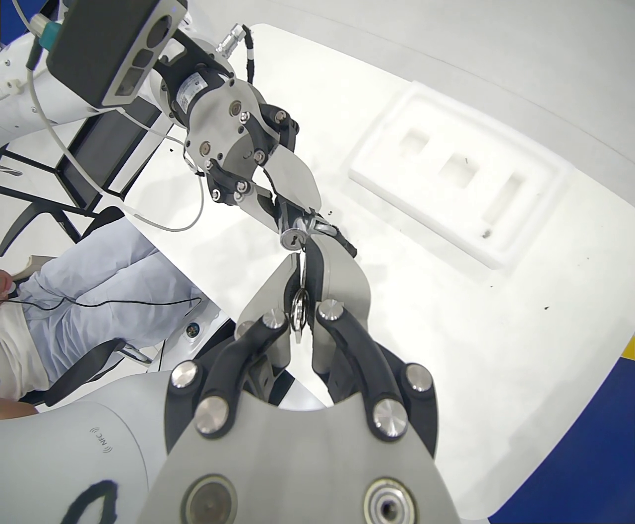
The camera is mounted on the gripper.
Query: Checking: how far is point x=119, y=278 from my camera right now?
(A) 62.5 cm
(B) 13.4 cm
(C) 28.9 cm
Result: (A) 62.5 cm
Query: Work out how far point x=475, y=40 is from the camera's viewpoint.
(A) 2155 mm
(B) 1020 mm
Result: (B) 1020 mm
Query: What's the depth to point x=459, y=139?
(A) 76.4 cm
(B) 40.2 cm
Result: (B) 40.2 cm
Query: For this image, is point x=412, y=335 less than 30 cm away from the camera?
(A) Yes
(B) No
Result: (B) No
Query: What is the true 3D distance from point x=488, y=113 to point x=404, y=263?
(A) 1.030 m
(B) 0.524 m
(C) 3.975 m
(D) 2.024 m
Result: (A) 1.030 m
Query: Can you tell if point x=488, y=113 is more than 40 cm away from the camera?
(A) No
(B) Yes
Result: (B) Yes
